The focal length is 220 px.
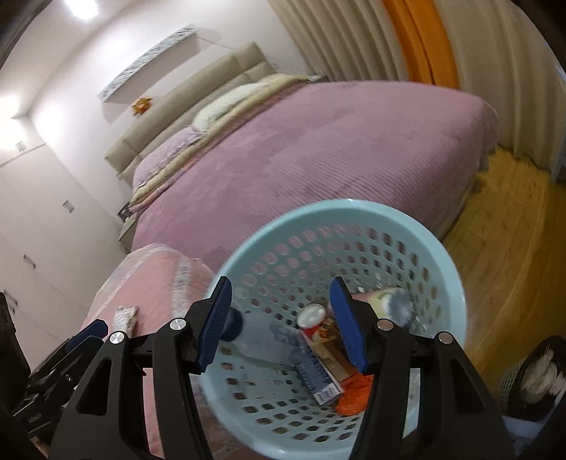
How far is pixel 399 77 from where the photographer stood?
3.646ft

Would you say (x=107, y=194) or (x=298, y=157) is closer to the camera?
(x=298, y=157)

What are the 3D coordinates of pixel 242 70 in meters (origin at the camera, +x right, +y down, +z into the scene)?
(-0.395, -1.548, 1.680)

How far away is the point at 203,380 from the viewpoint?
170mm

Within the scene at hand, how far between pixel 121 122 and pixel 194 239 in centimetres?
190.5

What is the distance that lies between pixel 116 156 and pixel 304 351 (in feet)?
7.324

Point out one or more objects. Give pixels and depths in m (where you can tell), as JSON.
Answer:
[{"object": "orange scrap", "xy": [354, 396], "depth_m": 0.202}, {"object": "light blue perforated basket", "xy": [439, 271]}, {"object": "dark blue cap", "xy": [235, 325], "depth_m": 0.212}, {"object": "white dotted crumpled wad", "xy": [125, 317], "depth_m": 0.253}, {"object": "dark bin", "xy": [534, 379]}, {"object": "floral pink spray can", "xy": [389, 301], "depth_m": 0.213}]

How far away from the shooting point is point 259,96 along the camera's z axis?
4.617 ft

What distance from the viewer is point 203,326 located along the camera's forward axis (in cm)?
8.2

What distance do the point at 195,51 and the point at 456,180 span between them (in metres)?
2.368

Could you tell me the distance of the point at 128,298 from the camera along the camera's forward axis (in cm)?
29.4

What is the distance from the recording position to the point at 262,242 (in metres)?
0.271

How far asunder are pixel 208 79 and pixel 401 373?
7.359ft

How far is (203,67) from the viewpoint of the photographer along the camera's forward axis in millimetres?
1623

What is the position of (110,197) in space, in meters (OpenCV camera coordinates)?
(-1.881, -0.352, 1.821)

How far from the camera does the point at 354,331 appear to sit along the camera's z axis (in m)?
0.081

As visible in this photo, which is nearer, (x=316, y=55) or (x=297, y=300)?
(x=297, y=300)

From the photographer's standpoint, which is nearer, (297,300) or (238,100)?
(297,300)
